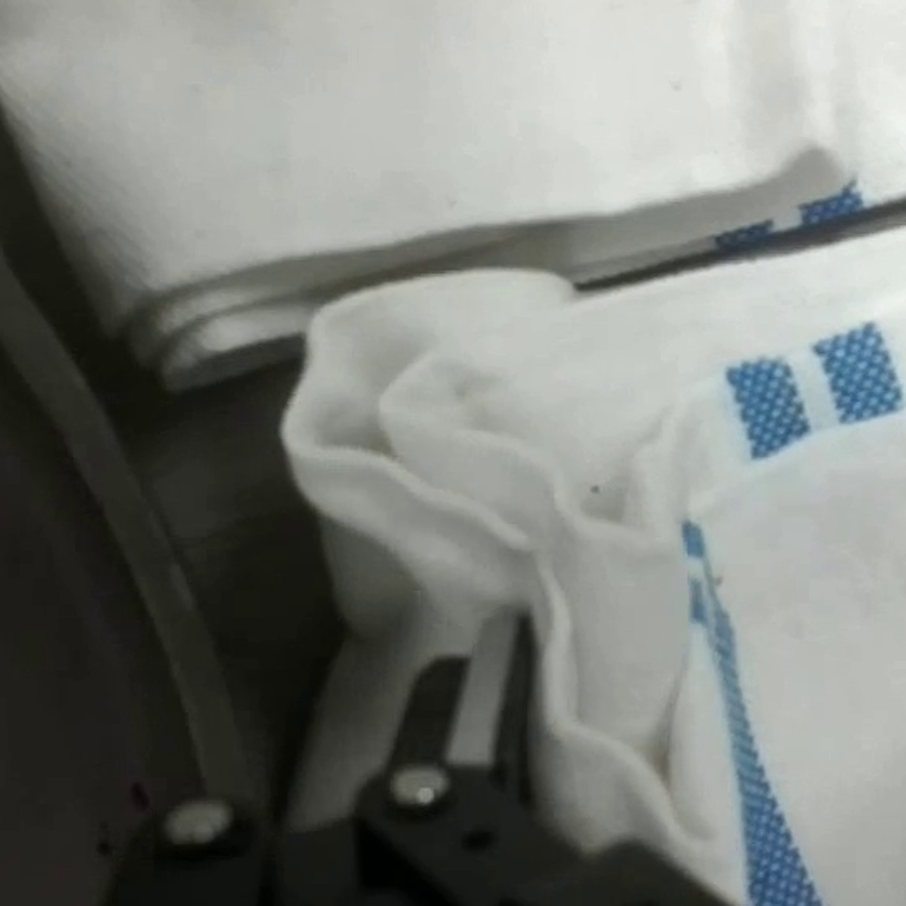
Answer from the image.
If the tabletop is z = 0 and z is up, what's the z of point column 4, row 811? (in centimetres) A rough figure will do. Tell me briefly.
Its height is 0 centimetres.
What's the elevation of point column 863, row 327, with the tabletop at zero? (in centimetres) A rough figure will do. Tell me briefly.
Its height is 2 centimetres.
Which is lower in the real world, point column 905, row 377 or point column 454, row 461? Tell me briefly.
It's point column 905, row 377.
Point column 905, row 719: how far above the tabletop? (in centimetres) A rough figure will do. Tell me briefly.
It's 3 centimetres up.
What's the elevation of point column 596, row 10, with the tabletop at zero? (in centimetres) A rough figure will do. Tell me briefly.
Its height is 2 centimetres.
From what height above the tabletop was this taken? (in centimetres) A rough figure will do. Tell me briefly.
The camera is at 21 centimetres.
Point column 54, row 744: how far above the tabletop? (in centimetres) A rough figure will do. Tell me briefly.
It's 0 centimetres up.
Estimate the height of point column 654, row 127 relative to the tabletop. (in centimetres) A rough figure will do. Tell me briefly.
It's 2 centimetres up.
